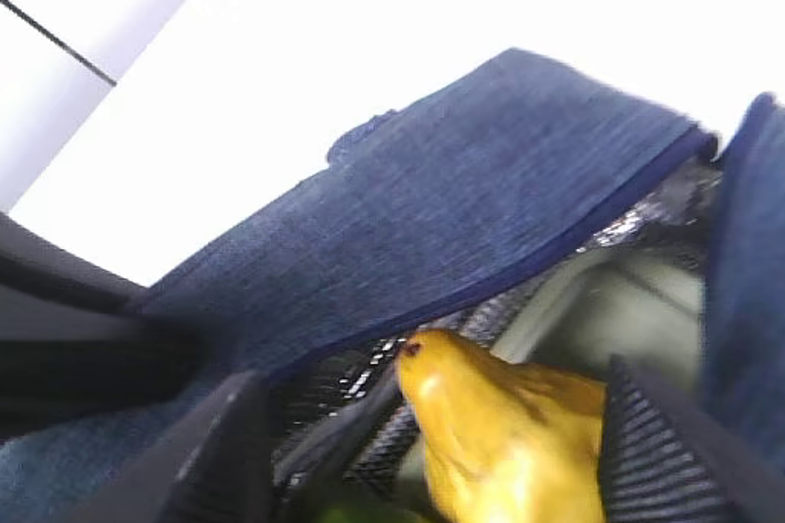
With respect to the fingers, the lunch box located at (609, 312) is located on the right.
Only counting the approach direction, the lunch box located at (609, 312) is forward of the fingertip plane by 157mm.
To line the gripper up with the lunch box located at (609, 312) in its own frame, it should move 70mm to the right and 66mm down.
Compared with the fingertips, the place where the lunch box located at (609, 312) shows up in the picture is higher.
